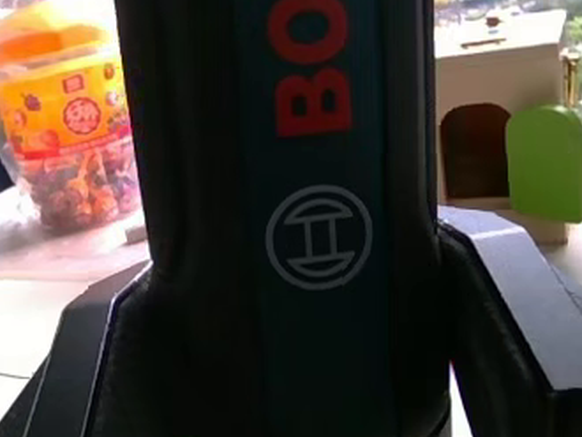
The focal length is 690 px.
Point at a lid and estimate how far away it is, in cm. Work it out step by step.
Pixel: (39, 30)
Opposite edges: (37, 5), (46, 55)
Span in pixels = √((46 − 37)² + (55 − 5)²) = 51 px
True span ≈ 4.5 cm
Depth = focal length × true span ÷ span in pixels = 690 × 4.5 ÷ 51 = 60.9 cm
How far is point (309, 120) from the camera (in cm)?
6.8
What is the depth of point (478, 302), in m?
0.07
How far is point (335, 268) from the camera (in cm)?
7.3
